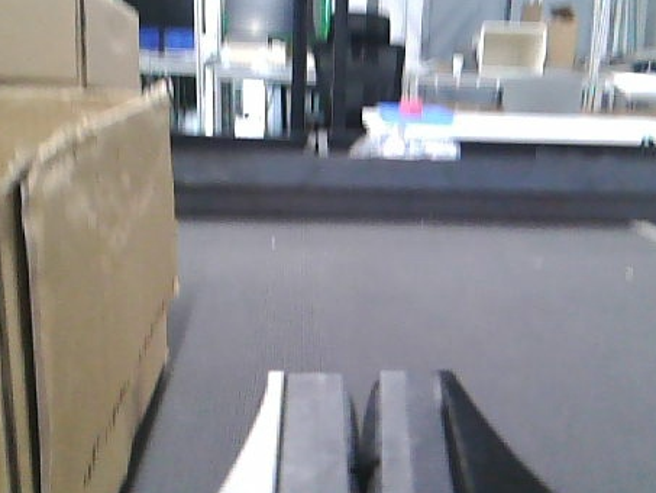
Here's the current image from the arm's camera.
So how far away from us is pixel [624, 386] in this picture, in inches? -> 20.4 inches
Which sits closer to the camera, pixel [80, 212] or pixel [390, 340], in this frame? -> pixel [80, 212]
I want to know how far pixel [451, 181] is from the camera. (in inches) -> 36.8 inches
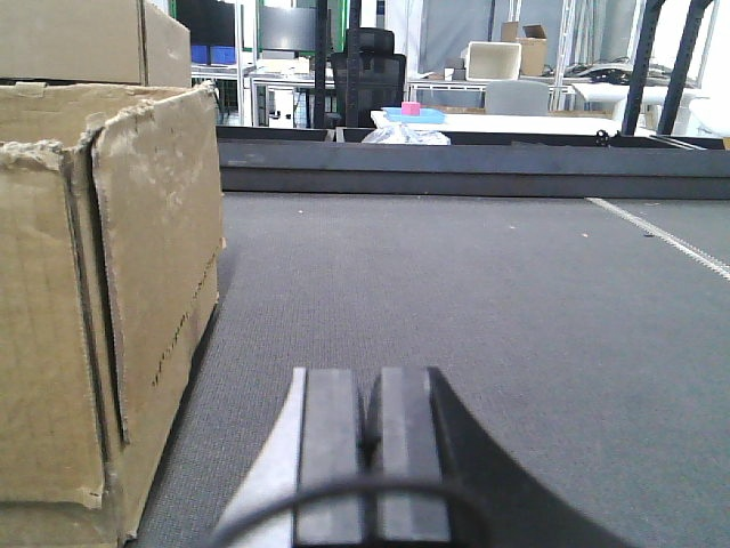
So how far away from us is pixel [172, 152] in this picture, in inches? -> 13.4 inches
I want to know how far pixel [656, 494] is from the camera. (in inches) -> 12.8 inches
